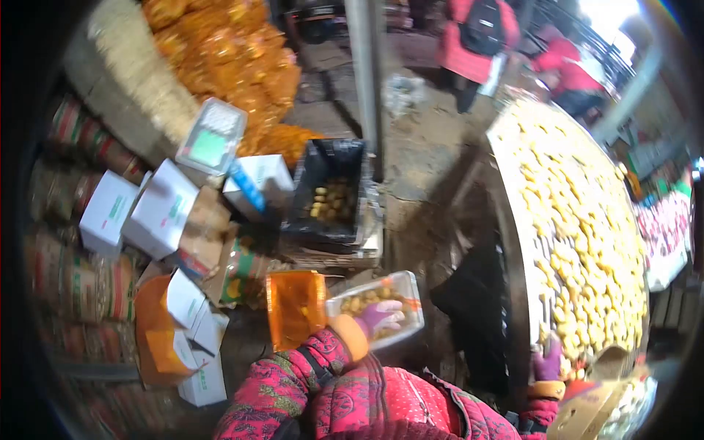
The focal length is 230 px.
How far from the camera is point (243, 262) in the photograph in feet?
3.57

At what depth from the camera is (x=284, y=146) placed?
4.386ft

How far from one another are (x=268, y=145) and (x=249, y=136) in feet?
0.87

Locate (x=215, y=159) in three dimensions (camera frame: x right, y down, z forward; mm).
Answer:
(-382, -164, 478)

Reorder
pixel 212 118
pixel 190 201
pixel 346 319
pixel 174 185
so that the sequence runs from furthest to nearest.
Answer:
1. pixel 190 201
2. pixel 174 185
3. pixel 212 118
4. pixel 346 319

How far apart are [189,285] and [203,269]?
13.4 cm

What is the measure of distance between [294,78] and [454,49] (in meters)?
1.47

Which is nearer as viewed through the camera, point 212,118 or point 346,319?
point 346,319

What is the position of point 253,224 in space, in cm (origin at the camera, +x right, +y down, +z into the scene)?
(-69.1, 0.4, 130.7)

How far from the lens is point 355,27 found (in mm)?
534

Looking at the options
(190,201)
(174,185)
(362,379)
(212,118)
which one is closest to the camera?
(362,379)

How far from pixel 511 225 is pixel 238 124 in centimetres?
84.7

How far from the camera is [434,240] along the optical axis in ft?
4.49

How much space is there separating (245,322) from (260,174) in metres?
0.95

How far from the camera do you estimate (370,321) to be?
434mm

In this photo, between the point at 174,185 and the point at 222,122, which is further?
the point at 174,185

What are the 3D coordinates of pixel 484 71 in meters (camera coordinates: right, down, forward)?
(0.972, -1.215, 1.312)

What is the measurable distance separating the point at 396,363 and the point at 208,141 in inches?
57.08

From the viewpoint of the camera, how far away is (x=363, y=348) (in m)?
0.40

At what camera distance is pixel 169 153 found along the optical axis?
77.1cm

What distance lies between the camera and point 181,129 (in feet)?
2.49

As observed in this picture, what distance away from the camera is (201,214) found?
39.91 inches
